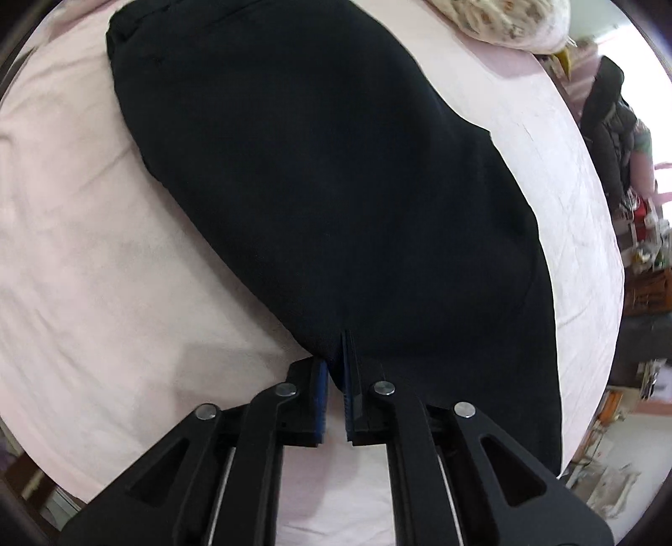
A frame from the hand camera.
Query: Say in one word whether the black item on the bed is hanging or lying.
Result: Lying
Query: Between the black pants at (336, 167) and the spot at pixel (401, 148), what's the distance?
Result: Close to 6.2cm.
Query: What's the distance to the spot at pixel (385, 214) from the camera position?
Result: Its depth is about 17.2cm.
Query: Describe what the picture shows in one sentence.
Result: A two-fingered black gripper reaches toward a black garment lying on a pale pinkish-white sheet, with a patterned cloth item at the top and a cluttered room in the background on the right.
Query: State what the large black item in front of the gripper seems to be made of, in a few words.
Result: Soft woven fabric
